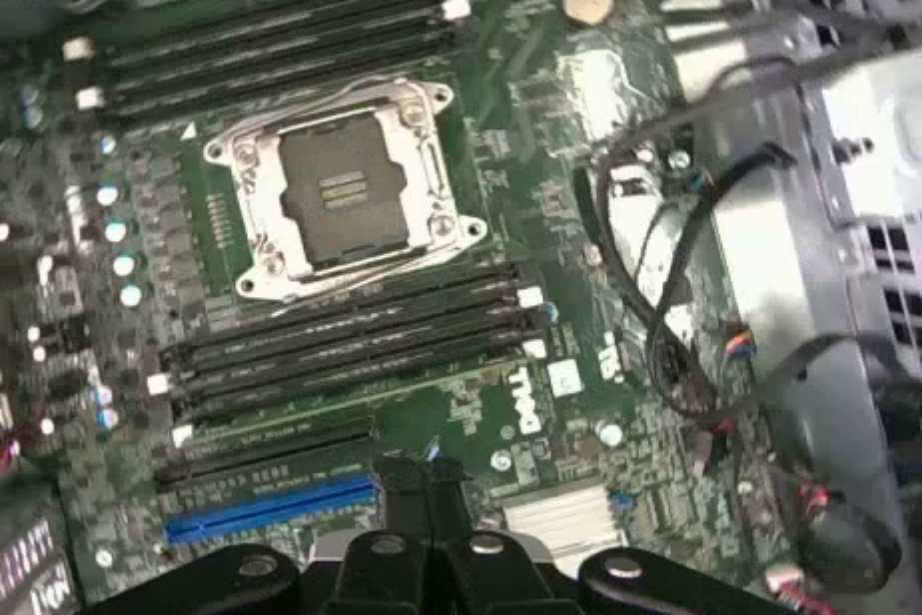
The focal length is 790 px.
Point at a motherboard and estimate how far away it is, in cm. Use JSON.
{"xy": [260, 240], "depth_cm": 32.4}
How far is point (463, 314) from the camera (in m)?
0.322
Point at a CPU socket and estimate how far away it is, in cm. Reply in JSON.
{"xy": [340, 180], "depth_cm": 32.3}
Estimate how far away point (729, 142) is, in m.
0.324
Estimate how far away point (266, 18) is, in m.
0.325
